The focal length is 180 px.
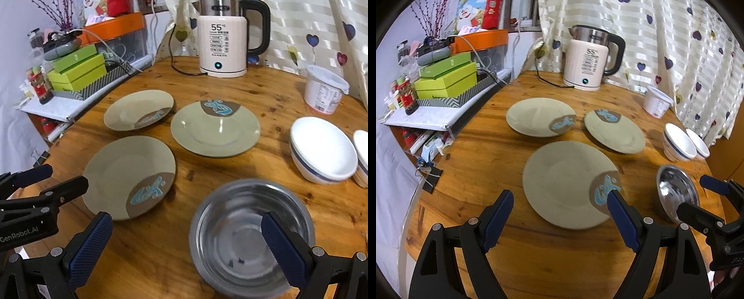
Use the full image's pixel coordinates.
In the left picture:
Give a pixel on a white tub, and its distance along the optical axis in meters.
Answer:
[324,92], 0.285 meters

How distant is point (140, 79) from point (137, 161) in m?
0.34

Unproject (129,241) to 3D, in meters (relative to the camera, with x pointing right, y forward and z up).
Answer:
(-0.066, 0.189, -0.110)

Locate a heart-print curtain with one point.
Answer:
(346, 7)

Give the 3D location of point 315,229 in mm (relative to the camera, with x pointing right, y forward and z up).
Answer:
(167, 164, -99)

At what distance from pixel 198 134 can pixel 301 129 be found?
16.4 centimetres

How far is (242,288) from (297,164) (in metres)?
0.16

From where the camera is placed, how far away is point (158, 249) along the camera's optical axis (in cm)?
18.0

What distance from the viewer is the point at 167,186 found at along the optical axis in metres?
0.22

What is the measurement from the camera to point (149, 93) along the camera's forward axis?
0.40 meters

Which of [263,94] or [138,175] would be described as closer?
[138,175]

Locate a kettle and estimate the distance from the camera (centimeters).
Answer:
[222,51], 41.1 centimeters

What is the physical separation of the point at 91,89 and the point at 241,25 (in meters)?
0.47

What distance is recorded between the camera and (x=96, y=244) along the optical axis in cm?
7.7

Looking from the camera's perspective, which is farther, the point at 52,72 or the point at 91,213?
the point at 52,72

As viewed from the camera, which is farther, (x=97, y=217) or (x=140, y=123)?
(x=140, y=123)

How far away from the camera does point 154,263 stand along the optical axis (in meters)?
0.17

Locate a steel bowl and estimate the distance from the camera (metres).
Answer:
[250, 243], 0.171 metres

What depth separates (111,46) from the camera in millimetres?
562

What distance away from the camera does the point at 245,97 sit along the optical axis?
37.9 centimetres

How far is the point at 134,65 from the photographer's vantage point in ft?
2.08
